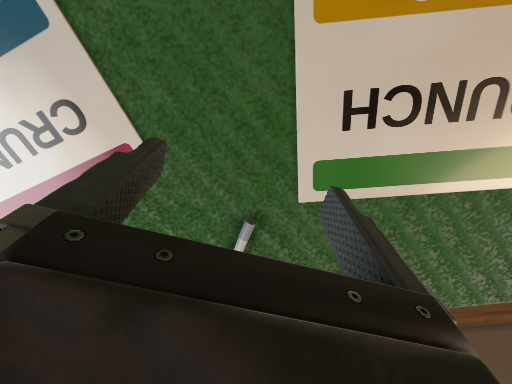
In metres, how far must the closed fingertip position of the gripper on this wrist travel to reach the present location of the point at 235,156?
0.109

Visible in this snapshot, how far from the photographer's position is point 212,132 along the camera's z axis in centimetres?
27.9

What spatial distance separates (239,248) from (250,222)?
0.124 ft

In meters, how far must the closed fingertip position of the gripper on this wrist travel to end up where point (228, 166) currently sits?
0.113

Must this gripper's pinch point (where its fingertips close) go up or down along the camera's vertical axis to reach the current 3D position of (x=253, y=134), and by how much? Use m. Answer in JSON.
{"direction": "up", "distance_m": 0.050}

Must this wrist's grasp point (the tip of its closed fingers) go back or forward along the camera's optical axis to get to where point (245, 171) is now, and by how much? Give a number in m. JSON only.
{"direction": "forward", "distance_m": 0.111}

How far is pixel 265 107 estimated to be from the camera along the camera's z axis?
0.877ft

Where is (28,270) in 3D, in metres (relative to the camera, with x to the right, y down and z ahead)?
(-0.043, 0.015, 0.052)

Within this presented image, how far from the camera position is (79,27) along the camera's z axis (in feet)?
0.790

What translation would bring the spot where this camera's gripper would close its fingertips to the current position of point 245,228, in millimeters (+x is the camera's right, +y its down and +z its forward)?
(-6, 50, 127)

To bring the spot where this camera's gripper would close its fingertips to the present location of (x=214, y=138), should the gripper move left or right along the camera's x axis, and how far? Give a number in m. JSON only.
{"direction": "left", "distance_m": 0.036}

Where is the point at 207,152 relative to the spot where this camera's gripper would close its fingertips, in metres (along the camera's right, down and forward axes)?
(-0.045, -0.033, 0.102)

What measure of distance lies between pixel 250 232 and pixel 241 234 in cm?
1.1

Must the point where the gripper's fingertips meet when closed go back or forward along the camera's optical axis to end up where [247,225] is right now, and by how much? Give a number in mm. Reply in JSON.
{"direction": "forward", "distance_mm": 124}

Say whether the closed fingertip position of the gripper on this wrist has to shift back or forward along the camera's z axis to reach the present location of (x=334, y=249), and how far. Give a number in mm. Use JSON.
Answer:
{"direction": "back", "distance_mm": 29}

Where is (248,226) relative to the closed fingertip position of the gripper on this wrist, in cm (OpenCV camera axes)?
(-0.2, 4.7, 12.4)

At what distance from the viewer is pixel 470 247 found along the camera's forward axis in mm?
334

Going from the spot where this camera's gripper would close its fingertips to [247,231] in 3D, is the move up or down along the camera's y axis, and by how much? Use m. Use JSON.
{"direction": "down", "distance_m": 0.053}

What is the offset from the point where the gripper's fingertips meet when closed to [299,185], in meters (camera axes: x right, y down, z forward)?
(0.053, 0.001, 0.114)
